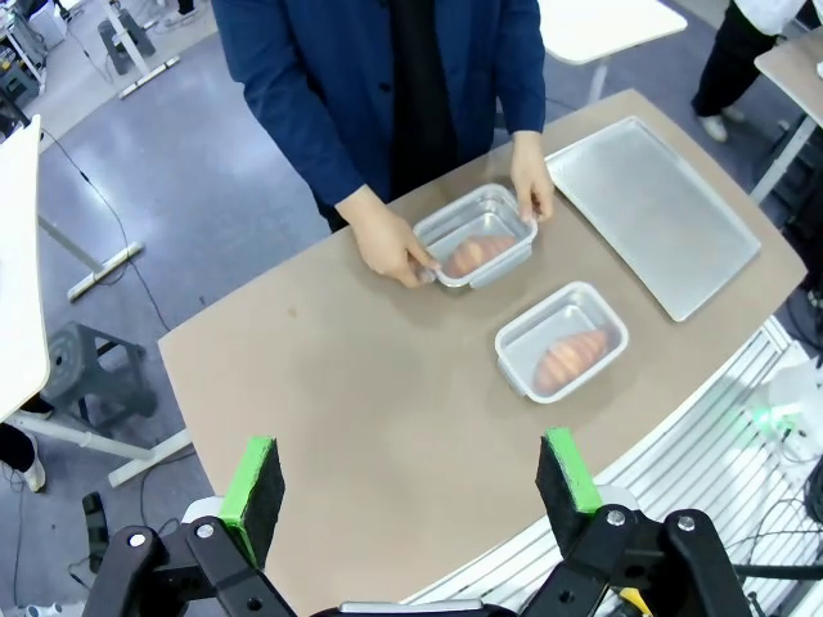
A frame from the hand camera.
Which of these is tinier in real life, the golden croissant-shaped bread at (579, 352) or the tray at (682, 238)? The golden croissant-shaped bread.
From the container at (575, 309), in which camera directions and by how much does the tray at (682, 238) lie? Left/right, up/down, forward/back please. Right 24.8 centimeters, up 13.7 centimeters and forward 4.3 centimeters.
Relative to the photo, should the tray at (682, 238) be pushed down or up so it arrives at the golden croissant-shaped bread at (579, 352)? Down.
